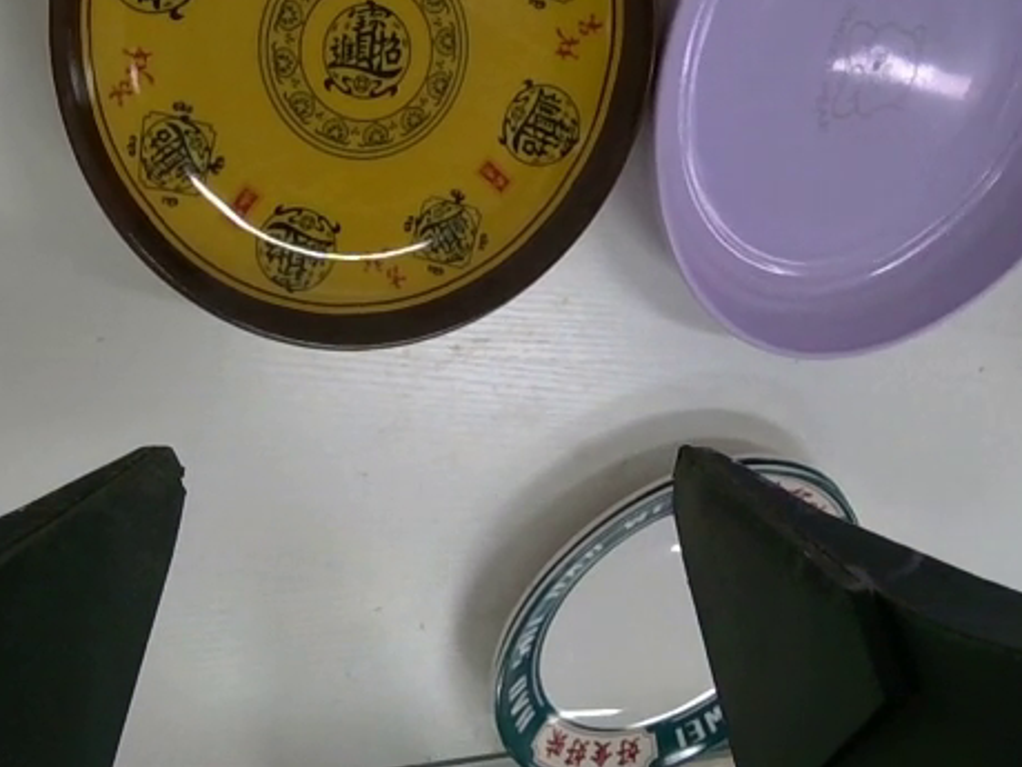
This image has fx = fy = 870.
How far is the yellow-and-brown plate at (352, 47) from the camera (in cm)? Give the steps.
True size ≈ 14.9 cm
Edges: (58, 85), (647, 85)
Size in pixels = 647 - 58 = 589 px
Depth = focal length · true size / size in pixels = 870 · 14.9 / 589 = 22.0 cm
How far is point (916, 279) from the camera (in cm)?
32.9
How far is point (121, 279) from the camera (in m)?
0.241
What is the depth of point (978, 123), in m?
0.314
